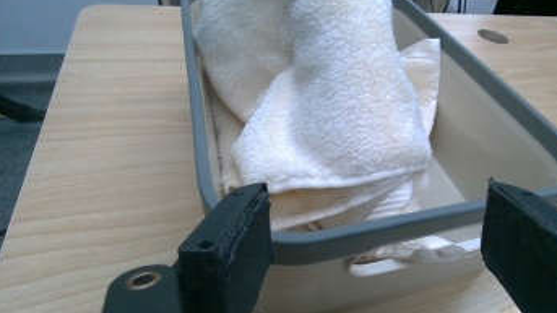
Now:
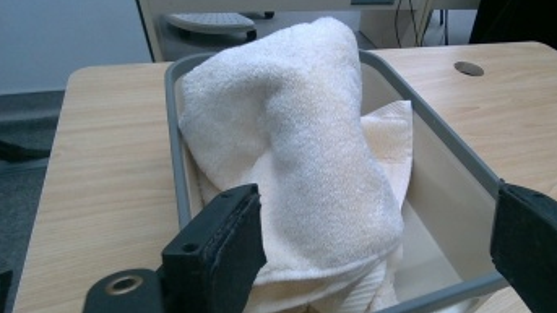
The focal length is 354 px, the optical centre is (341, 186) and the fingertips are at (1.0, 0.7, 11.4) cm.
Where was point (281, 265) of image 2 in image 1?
[300, 172]
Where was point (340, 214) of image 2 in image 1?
[368, 119]
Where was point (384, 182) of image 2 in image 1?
[414, 98]
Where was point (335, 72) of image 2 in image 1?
out of view
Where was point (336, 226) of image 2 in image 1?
[364, 131]
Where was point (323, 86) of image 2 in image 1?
out of view
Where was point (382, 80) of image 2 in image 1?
[410, 24]
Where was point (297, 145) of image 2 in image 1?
[324, 46]
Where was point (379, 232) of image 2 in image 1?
[409, 143]
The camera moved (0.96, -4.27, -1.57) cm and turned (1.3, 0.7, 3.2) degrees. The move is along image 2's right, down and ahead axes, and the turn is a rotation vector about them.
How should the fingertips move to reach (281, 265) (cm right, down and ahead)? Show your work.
In image 1: (300, 172)
Lens distortion: small
Corrected for the turn = (300, 172) rotated by (-1.3, -0.7, -3.2) degrees = (295, 182)
Shift in y = 182 - 265 = -83 px
Pixels from centre = 182 - 186 = -4 px
Depth = (focal length * move down - pixels from centre * move ahead) / shift = (354 * (-4.27) - (-4) * (-1.57)) / (-83) = (-1511.58 - 6.28) / (-83) = -1517.86 / (-83) = 18.3 cm
Right of the camera = (x - centre x) * depth / focal length = (281 - 341) * 18.3 / 354 = -3.1 cm
Down from the camera = (y - centre y) * depth / focal length = (265 - 186) * 18.3 / 354 = 4.1 cm
Offset = (right, down, depth) - fingertips = (-3.1, 4.1, 18.3) - (1.0, 0.7, 11.4) = (-4.1, 3.4, 6.9) cm
Would closing now pinch that exact spot? no
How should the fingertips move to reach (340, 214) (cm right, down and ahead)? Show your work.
In image 1: (368, 119)
Lens distortion: small
Corrected for the turn = (368, 119) rotated by (-1.3, -0.7, -3.2) degrees = (360, 126)
Shift in y = 126 - 214 = -88 px
Pixels from centre = 126 - 186 = -60 px
Depth = (focal length * move down - pixels from centre * move ahead) / shift = (354 * (-4.27) - (-60) * (-1.57)) / (-88) = (-1511.58 - 94.2) / (-88) = -1605.78 / (-88) = 18.2 cm
Right of the camera = (x - centre x) * depth / focal length = (340 - 341) * 18.2 / 354 = -0.1 cm
Down from the camera = (y - centre y) * depth / focal length = (214 - 186) * 18.2 / 354 = 1.4 cm
Offset = (right, down, depth) - fingertips = (-0.1, 1.4, 18.2) - (1.0, 0.7, 11.4) = (-1.1, 0.7, 6.8) cm
Would closing now pinch that exact spot? no
